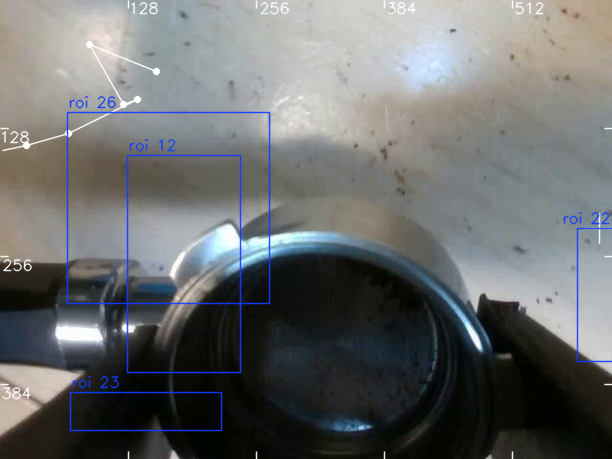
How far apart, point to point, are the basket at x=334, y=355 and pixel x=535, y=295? Approximately 86 mm
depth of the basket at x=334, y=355 Approximately 135 mm
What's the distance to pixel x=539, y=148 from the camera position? Approximately 172 mm
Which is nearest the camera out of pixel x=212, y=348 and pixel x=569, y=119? Pixel x=212, y=348
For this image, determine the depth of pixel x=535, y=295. Approximately 189 mm
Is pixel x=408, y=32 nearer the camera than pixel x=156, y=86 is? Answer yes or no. Yes
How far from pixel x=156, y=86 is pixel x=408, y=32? Approximately 86 mm
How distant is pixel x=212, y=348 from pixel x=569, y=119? Approximately 118 mm
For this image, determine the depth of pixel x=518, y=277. Approximately 189 mm
